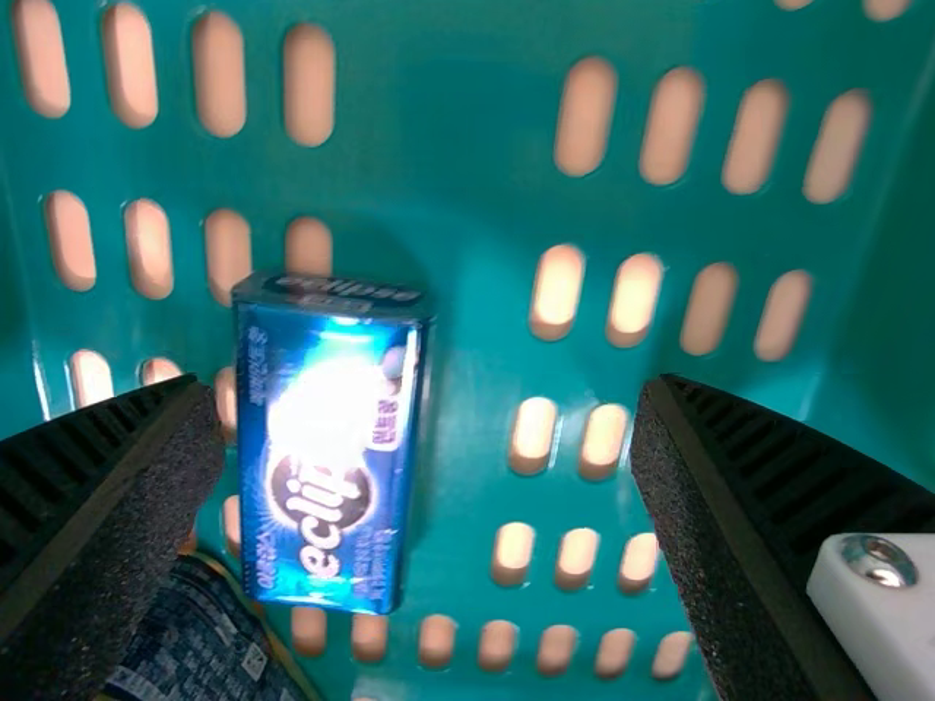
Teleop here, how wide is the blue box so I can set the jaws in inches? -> 1.4
